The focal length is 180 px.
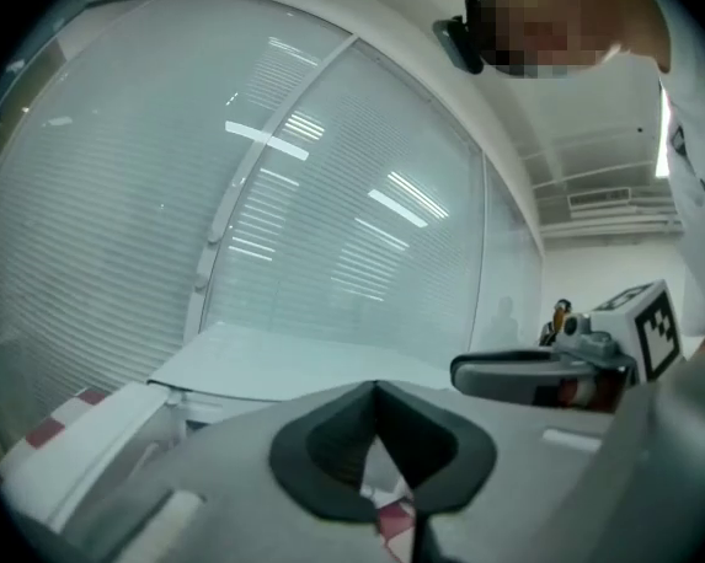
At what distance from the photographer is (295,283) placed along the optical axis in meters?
0.50

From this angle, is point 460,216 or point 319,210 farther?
point 460,216

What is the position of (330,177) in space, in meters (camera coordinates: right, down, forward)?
(-0.073, -0.336, 0.560)

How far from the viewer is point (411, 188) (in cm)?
74.1

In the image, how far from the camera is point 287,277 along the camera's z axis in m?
0.49

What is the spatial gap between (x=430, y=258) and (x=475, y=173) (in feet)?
2.94

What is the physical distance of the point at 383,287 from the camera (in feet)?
2.14

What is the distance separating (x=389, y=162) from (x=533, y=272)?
98.78 inches

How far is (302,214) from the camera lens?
51.5 centimetres

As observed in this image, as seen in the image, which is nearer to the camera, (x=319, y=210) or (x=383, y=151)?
(x=319, y=210)

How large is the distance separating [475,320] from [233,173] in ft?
4.26

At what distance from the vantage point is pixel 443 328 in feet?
2.69

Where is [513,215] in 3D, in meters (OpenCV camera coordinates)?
(1.609, -0.692, 1.453)

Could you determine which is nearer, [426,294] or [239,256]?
[239,256]

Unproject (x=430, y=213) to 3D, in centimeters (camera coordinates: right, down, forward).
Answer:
(35.3, -31.9, 79.2)

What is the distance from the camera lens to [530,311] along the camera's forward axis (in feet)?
5.77

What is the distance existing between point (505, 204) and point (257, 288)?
199.5cm

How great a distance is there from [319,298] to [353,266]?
15.3cm

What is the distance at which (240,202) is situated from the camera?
42.7 cm

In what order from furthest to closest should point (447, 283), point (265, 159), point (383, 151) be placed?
point (447, 283)
point (383, 151)
point (265, 159)

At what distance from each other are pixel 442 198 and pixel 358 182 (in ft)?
1.63

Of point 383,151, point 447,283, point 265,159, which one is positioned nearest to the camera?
point 265,159

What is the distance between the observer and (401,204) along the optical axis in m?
0.71
